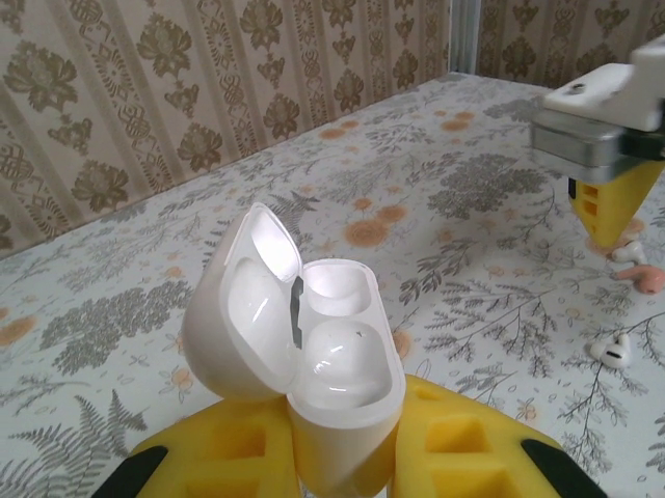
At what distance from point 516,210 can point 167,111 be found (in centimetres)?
45.2

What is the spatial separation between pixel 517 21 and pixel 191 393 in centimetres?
79.9

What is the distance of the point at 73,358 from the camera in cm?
32.6

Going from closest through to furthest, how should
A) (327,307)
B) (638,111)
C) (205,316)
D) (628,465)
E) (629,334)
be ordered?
(205,316) < (327,307) < (638,111) < (628,465) < (629,334)

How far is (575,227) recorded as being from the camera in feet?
1.24

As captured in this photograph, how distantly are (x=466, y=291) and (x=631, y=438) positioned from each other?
0.464 ft

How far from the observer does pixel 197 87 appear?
54.9 centimetres

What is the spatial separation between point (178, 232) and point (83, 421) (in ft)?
0.73

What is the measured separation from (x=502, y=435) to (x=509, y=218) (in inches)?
14.71

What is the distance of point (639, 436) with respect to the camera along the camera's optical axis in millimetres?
228

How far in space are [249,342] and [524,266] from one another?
0.34 m

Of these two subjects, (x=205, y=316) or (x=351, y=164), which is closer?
(x=205, y=316)

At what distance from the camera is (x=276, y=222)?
0.11 metres

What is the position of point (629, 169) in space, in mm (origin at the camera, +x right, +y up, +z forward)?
(122, 33, 167)

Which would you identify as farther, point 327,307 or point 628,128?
point 628,128

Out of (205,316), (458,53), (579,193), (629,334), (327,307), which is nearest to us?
(205,316)

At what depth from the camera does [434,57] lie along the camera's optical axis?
0.80 meters

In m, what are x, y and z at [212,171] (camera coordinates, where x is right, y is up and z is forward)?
(-0.174, 0.110, 0.569)

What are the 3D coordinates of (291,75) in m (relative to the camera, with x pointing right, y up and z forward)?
(-0.069, 0.272, 0.628)

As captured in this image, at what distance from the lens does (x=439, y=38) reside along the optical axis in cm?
78.9

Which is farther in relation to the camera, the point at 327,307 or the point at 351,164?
the point at 351,164

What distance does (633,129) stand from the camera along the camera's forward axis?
0.510ft

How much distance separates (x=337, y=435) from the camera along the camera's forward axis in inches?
2.48
